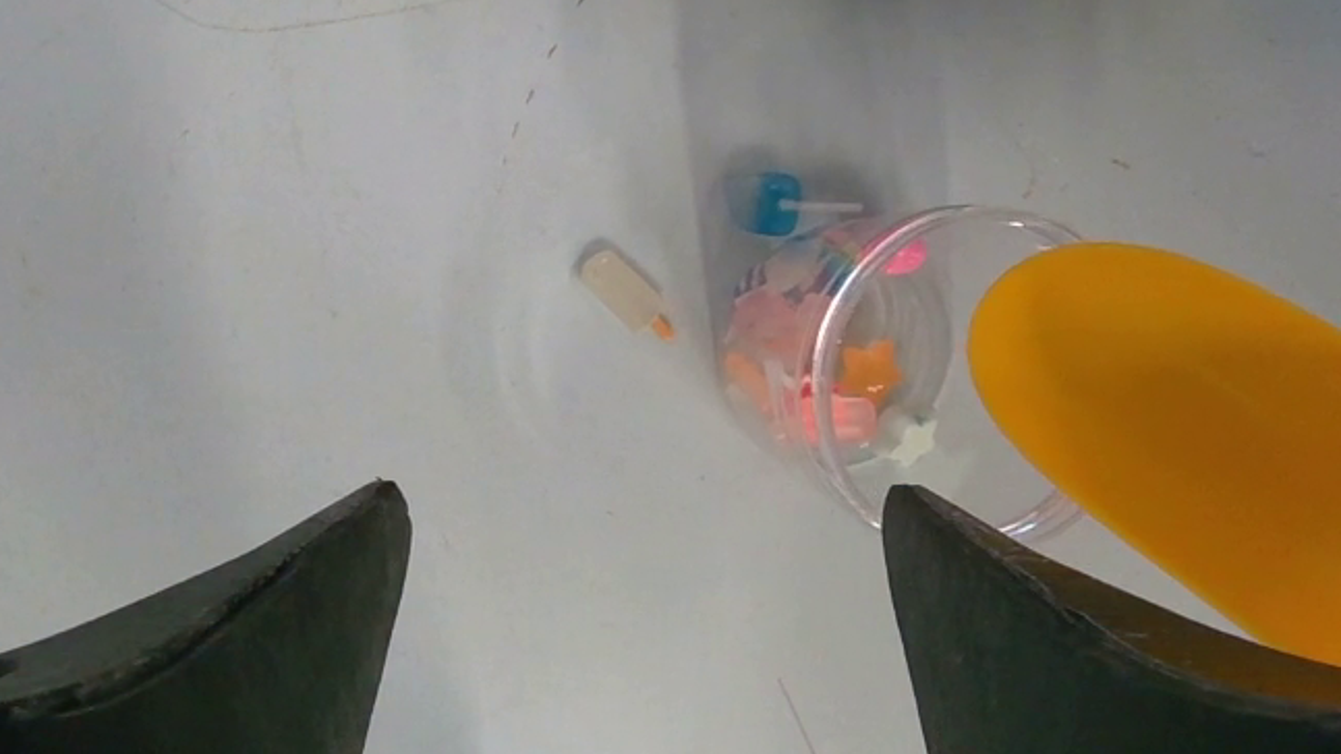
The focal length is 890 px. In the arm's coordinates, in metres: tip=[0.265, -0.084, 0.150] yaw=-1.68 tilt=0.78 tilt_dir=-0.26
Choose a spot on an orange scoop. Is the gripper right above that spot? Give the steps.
Orange scoop: at (1294, 471)
Where the gripper would land: (576, 403)
Error right in the image ≈ 0.136 m
Error up in the image ≈ -0.001 m
Image right, in the arm's axes = (cos(yaw), sin(yaw)) = (cos(-1.68), sin(-1.68)) = (-0.109, -0.994)
Image up, in the arm's axes = (-sin(yaw), cos(yaw)) = (0.994, -0.109)
Move = error right × image right + error up × image up = 0.136 × (-0.109, -0.994) + (-0.001) × (0.994, -0.109) = (-0.016, -0.135) m
New position = tip + move = (0.265, -0.084) + (-0.016, -0.135) = (0.249, -0.219) m
Distance to move = √((-0.016)² + (-0.135)²) = 0.136 m
Lined up (within 0.02 m)? 0.136 ≥ 0.02, so no
